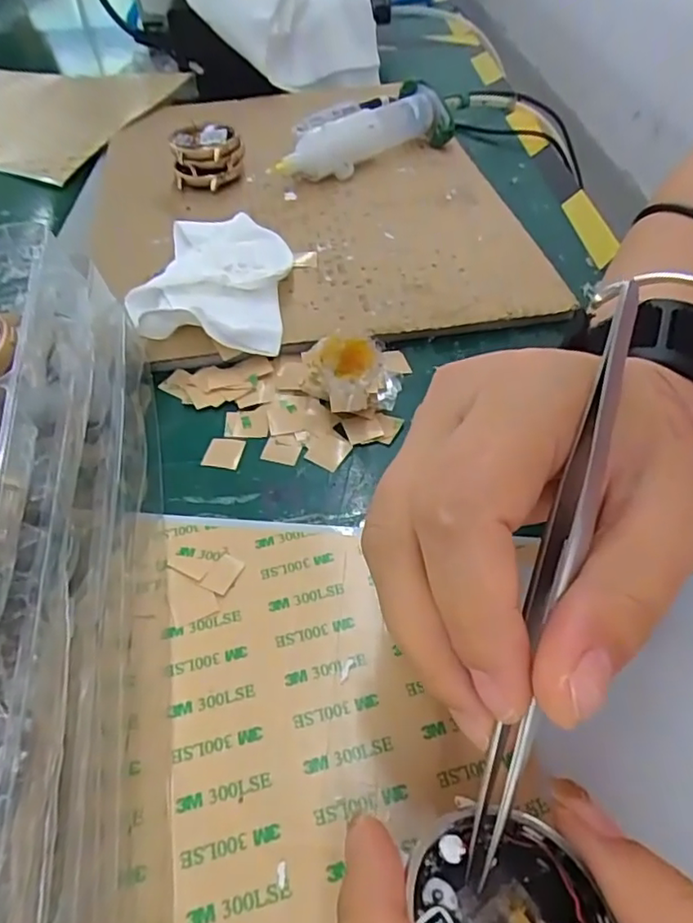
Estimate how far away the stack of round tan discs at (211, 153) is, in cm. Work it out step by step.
Endpoints: (170, 149), (244, 149)
Actual span ≈ 4.9 cm
Apparent span = 244 − 170 = 74 px
Focal length ≈ 590 px
Distance = focal length × actual span / apparent span = 590 × 4.9 / 74 = 39.1 cm
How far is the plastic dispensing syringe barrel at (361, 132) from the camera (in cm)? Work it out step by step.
Endpoints: (270, 170), (450, 117)
Actual span ≈ 12.7 cm
Apparent span = √((450 − 270)² + (170 − 117)²) = 188 px
Distance = focal length × actual span / apparent span = 590 × 12.7 / 188 = 39.9 cm
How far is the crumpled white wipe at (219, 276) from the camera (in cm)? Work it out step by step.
Endpoints: (125, 297), (278, 297)
Actual span ≈ 8.0 cm
Apparent span = 278 − 125 = 153 px
Distance = focal length × actual span / apparent span = 590 × 8.0 / 153 = 30.8 cm
